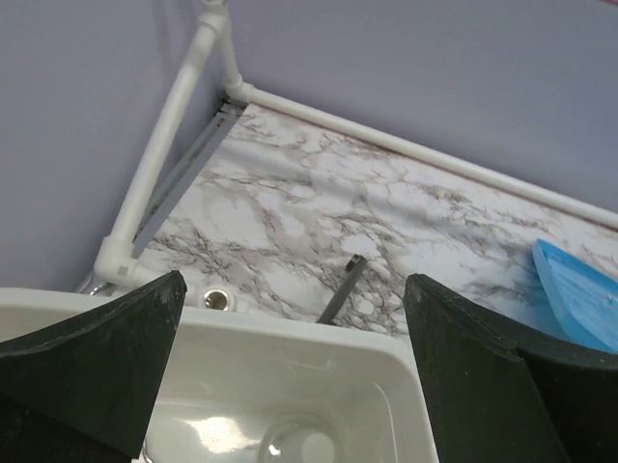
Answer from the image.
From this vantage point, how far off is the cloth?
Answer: I'd need a view that shows the cloth, and this one doesn't.
